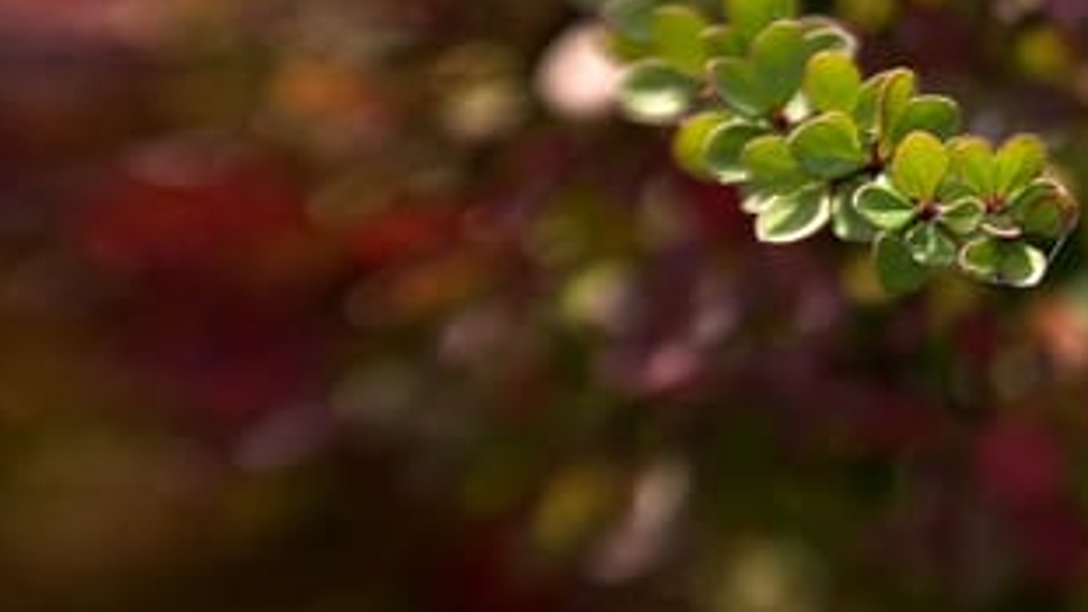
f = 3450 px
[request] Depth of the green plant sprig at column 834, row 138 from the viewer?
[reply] 46.5 cm, roughly.
